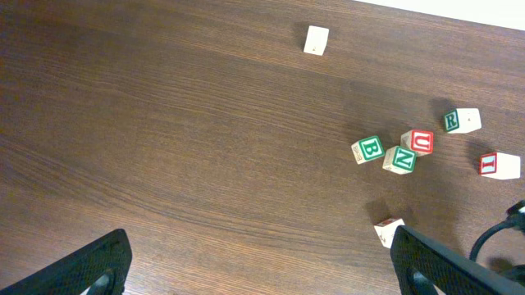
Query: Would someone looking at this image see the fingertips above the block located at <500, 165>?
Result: no
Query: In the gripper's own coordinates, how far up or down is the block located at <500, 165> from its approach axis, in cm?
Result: down by 10.8 cm
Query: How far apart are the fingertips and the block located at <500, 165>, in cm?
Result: 42.2 cm
